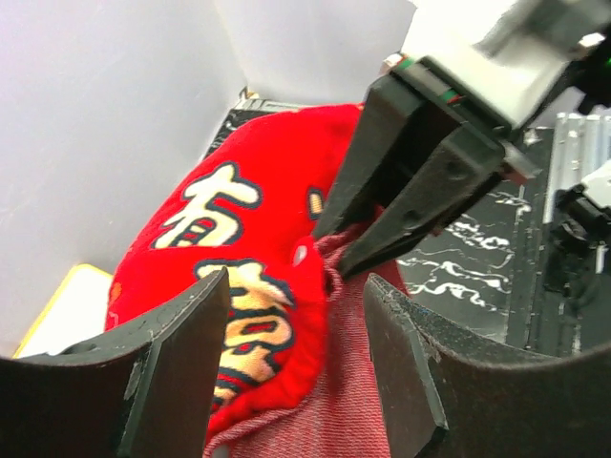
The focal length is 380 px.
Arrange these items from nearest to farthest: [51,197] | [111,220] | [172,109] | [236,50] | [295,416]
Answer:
1. [295,416]
2. [51,197]
3. [111,220]
4. [172,109]
5. [236,50]

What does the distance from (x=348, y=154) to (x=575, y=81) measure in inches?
6.00

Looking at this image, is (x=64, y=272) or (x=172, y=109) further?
(x=172, y=109)

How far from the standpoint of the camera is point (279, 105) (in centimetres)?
97.9

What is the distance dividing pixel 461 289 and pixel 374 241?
510mm

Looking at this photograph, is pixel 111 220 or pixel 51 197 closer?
pixel 51 197

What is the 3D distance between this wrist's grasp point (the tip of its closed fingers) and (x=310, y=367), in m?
0.042

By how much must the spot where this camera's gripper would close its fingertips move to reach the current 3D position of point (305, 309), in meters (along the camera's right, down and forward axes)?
(0.005, 0.014, 0.011)

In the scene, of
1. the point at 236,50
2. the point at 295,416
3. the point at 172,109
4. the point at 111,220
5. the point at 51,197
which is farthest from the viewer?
the point at 236,50

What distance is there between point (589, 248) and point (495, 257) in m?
0.133

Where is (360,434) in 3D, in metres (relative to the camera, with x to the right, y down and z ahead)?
(0.027, 0.088, 0.160)

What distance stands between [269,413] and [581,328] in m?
0.603

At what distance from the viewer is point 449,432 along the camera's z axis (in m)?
0.065

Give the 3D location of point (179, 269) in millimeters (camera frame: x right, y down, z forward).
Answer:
(-61, 20, 193)

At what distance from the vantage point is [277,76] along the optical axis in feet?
3.124

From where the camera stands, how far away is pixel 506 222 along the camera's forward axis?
0.670 m

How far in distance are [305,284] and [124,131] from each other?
0.685 meters

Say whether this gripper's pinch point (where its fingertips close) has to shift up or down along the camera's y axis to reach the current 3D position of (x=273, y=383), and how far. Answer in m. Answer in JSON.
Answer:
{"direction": "down", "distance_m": 0.046}

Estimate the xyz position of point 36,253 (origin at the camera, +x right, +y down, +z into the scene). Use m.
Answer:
(-0.432, 0.036, 0.610)

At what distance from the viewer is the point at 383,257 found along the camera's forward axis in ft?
0.708

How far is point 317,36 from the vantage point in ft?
2.639

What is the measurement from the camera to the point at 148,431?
0.072 meters

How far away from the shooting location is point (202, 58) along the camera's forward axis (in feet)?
2.829

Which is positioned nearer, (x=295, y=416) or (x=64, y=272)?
(x=295, y=416)

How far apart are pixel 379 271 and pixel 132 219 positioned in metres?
0.674

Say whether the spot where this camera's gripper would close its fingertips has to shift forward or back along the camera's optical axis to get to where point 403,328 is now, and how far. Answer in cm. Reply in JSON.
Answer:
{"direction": "back", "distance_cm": 6.1}

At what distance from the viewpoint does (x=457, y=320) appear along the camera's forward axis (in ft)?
1.995
